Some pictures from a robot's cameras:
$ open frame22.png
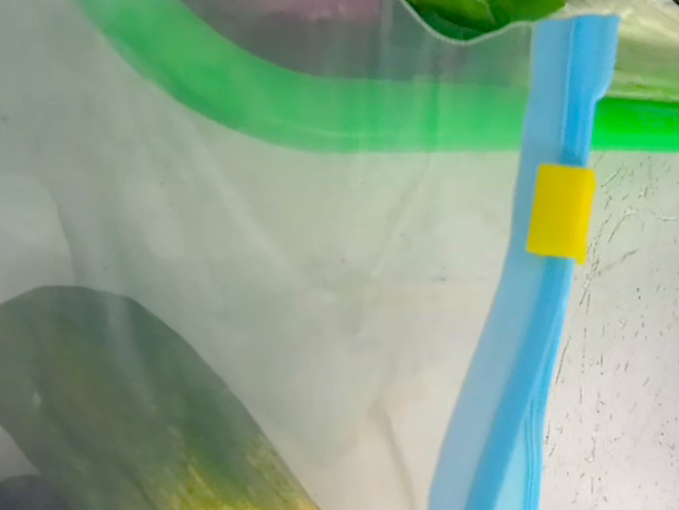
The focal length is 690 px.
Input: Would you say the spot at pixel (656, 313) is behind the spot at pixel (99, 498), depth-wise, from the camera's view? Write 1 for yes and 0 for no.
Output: 1
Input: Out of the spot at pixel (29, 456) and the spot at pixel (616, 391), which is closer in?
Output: spot at pixel (29, 456)
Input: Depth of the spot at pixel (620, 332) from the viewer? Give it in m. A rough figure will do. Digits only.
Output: 0.33
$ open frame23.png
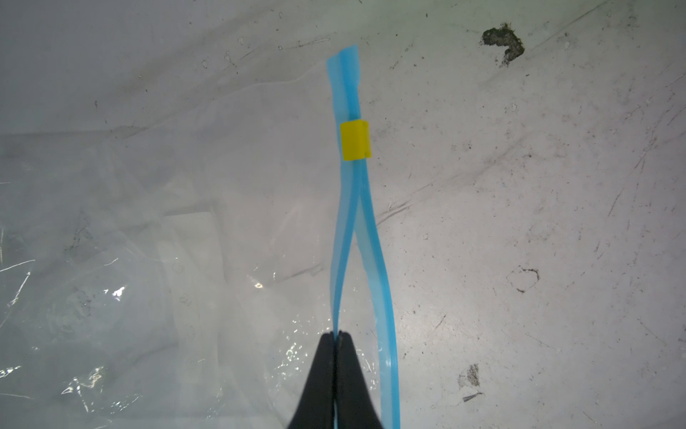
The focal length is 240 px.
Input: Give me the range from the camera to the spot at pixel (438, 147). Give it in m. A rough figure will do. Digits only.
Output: 0.19
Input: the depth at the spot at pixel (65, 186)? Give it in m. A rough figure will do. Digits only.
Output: 0.20
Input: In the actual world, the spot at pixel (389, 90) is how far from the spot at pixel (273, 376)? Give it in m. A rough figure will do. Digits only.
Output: 0.24
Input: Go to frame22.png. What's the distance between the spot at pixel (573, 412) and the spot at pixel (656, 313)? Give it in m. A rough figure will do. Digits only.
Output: 0.07
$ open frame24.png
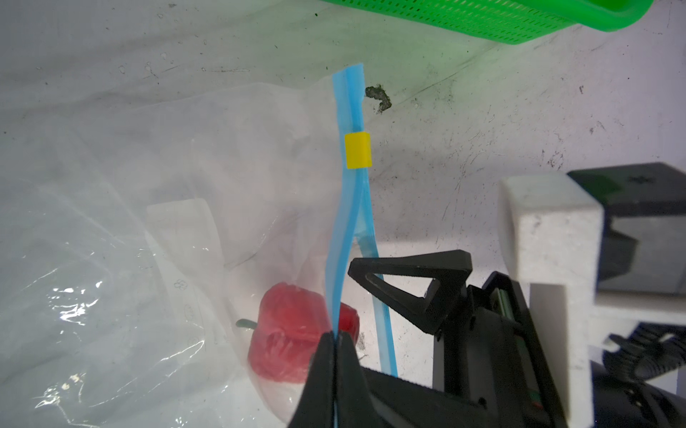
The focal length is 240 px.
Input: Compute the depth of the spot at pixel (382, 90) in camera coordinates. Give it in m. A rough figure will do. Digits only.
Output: 0.25
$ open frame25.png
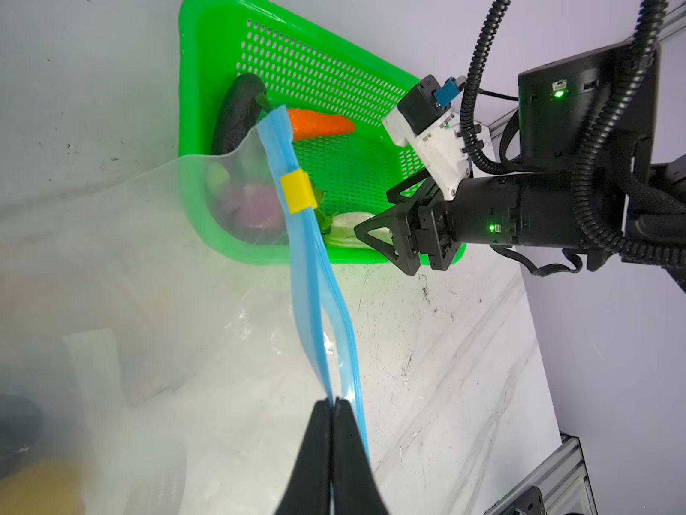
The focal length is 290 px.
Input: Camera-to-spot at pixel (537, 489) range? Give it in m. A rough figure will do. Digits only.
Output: 0.54
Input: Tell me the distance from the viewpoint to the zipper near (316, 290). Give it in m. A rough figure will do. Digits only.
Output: 0.11
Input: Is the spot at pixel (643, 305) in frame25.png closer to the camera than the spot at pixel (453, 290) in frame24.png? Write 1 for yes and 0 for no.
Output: 0
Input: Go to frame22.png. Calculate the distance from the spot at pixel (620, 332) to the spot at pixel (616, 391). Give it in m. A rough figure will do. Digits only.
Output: 0.03
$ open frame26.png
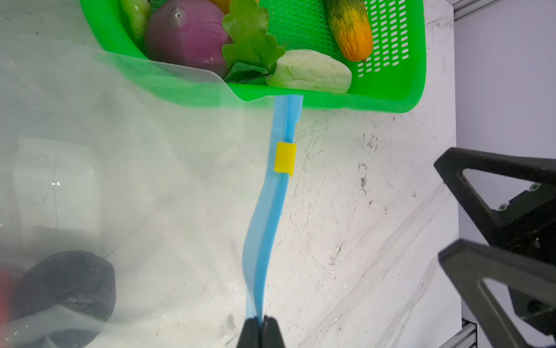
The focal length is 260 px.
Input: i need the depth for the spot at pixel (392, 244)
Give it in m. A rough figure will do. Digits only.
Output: 0.47
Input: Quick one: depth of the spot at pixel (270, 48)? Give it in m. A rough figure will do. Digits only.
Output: 0.22
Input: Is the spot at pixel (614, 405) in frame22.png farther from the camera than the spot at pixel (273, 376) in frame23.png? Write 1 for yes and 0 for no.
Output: 1
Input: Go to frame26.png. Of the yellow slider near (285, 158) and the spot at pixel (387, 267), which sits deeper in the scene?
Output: spot at pixel (387, 267)
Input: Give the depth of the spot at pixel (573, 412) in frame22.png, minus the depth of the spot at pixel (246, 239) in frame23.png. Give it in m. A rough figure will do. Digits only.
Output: 0.11
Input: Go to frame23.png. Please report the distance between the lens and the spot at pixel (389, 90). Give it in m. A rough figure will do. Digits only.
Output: 0.18
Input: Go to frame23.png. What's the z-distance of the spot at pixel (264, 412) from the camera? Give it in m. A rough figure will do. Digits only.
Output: 0.21
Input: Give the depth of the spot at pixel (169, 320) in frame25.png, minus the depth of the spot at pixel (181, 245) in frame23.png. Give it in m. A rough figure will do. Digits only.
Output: 0.08
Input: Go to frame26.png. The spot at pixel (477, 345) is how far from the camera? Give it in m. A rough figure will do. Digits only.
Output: 0.67
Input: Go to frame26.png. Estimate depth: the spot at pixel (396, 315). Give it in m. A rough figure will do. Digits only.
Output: 0.47
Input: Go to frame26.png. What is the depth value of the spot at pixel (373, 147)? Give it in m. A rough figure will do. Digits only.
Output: 0.45
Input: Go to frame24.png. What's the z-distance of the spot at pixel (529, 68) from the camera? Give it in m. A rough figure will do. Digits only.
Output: 0.30
